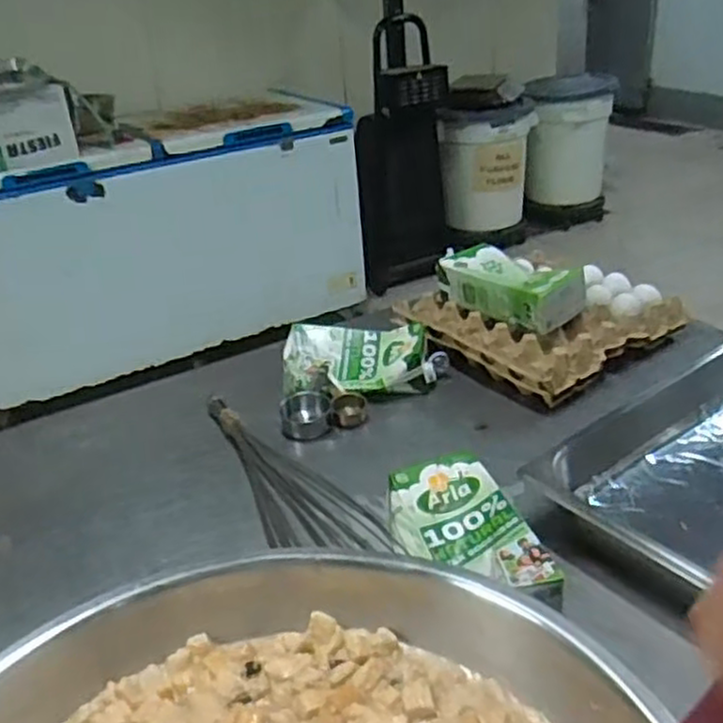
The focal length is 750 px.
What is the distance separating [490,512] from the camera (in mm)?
687

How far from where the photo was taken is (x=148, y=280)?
7.859 feet

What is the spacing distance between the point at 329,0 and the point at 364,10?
0.131m

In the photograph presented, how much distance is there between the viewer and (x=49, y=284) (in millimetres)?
2238

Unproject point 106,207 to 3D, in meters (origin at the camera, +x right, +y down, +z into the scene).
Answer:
(-0.761, -0.461, 2.244)

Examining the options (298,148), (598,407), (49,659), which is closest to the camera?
(49,659)

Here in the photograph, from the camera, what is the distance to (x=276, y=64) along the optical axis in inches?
108.86

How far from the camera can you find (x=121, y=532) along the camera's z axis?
0.777 metres

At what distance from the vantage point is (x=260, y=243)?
2.517 metres

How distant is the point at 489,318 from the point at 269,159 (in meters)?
1.598

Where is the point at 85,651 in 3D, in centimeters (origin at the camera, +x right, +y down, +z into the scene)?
(-18.5, 19.5, 50.5)

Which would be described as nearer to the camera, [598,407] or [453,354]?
[598,407]

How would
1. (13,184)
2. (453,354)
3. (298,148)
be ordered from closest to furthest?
(453,354)
(13,184)
(298,148)

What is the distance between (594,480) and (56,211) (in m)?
1.875

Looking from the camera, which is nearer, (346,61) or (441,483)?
(441,483)

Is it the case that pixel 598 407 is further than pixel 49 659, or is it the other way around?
pixel 598 407

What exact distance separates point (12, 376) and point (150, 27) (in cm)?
131.3

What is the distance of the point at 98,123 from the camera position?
2.212m

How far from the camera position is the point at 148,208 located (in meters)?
2.299

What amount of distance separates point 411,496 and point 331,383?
244 mm

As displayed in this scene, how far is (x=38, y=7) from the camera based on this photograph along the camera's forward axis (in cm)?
250.3

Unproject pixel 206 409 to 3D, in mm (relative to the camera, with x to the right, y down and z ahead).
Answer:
(-194, 60, 938)

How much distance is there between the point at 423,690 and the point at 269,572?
0.136 metres
